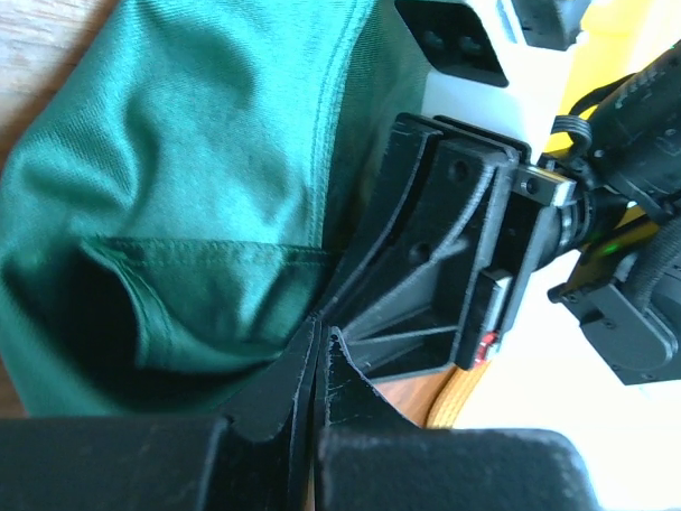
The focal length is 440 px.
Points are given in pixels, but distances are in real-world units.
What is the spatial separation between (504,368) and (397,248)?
496mm

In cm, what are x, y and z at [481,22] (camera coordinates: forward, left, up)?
(13.0, -4.2, 6.9)

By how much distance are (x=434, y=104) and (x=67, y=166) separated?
13.8 centimetres

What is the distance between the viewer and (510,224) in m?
0.170

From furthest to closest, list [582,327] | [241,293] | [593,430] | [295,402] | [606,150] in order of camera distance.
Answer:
[593,430], [582,327], [606,150], [241,293], [295,402]

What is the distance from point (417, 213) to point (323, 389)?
0.306 feet

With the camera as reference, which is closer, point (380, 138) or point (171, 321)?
point (171, 321)

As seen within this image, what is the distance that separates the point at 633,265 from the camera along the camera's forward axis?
204mm

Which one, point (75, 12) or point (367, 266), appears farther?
point (367, 266)

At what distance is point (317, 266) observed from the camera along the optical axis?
189 millimetres

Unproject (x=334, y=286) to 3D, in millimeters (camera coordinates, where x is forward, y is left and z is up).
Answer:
(176, 2, -12)

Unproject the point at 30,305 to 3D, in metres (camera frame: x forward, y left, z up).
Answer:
(0.105, 0.075, -0.012)

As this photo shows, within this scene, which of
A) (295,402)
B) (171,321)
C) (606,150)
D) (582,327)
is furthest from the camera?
(582,327)

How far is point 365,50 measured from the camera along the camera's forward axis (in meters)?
0.169

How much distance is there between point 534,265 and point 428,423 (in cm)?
37.9

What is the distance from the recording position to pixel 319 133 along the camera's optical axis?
16.8 centimetres

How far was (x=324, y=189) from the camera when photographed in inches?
7.15

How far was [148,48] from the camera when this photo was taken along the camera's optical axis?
4.05 inches

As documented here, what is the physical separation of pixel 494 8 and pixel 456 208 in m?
0.063

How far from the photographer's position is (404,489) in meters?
0.030

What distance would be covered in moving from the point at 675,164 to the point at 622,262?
5.2cm

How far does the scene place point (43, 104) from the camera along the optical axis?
9.2cm

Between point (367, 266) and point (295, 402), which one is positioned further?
point (367, 266)
